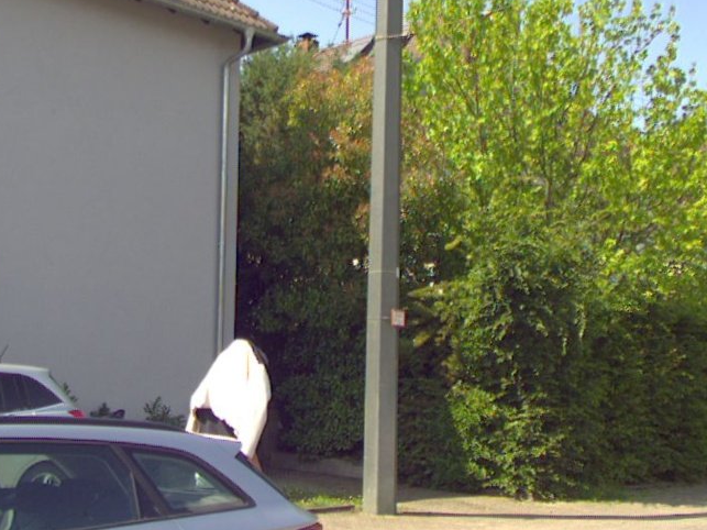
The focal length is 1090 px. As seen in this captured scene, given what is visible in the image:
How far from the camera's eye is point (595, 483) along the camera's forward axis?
17.5m

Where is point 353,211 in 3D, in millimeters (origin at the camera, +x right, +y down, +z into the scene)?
(-44, -775, 17437)

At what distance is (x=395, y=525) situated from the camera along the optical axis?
1223 cm

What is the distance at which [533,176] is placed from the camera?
22.2 m

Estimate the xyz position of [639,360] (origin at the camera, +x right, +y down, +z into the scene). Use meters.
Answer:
(4.51, 1.50, 18.37)

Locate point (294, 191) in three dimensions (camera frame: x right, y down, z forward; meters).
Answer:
(-0.96, -1.09, 17.34)

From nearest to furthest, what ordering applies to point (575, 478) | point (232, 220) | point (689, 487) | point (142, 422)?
point (142, 422) < point (575, 478) < point (689, 487) < point (232, 220)

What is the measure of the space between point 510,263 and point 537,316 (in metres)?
0.88

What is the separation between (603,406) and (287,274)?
5641 mm

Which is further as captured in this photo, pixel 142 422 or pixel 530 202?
pixel 530 202

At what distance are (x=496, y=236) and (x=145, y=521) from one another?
12753mm

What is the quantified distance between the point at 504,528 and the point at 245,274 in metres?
8.80

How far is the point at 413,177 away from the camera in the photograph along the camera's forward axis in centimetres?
1719

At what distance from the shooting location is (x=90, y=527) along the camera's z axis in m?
4.09

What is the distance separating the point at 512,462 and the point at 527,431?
1.72 ft

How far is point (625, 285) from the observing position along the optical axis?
61.8 ft

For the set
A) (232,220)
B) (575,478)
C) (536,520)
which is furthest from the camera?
(232,220)

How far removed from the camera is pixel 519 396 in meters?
17.1

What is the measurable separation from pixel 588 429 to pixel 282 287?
17.9 ft

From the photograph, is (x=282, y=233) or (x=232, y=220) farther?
(x=232, y=220)

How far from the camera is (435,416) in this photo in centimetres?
1754

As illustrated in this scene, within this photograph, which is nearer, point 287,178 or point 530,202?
point 287,178

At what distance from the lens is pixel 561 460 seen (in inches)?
673
